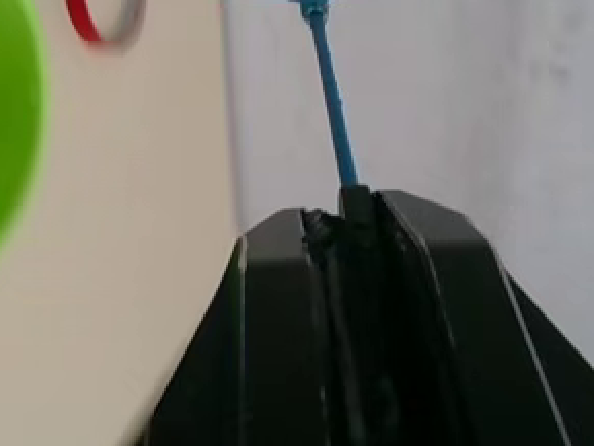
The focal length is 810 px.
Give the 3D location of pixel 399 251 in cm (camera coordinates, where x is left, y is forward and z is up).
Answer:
(-1.0, 7.8, -0.3)

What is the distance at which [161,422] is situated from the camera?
0.207 feet

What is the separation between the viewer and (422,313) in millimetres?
69

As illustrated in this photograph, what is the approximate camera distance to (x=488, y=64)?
653 mm

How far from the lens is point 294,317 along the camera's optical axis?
0.222ft

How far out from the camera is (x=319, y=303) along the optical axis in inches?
2.81

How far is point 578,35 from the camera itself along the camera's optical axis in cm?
63.0

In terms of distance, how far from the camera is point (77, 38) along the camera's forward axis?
424 mm

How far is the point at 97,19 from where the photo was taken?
0.440 m

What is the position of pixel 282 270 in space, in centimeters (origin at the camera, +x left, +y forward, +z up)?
(0.1, 7.4, -0.4)

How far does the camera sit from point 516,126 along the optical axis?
0.671 metres
